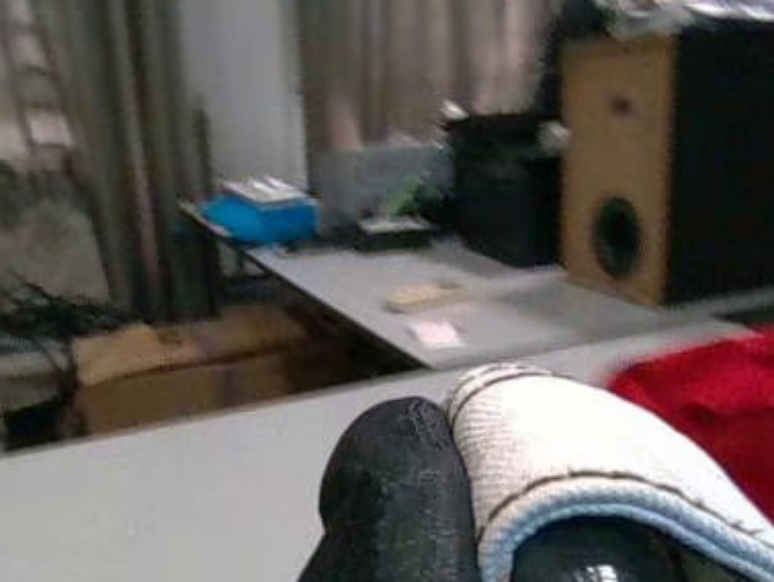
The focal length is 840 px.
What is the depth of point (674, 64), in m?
0.88
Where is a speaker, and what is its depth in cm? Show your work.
Position in the image: (713, 158)
Endpoints: (698, 29), (698, 298)
Apparent size = 298 − 29 = 269 px
Physical size ≈ 29.0 cm
Depth = focal length × physical size / apparent size = 840 × 29.0 / 269 = 90.6 cm
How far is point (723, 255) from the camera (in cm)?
95.8
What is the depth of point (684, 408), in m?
0.50
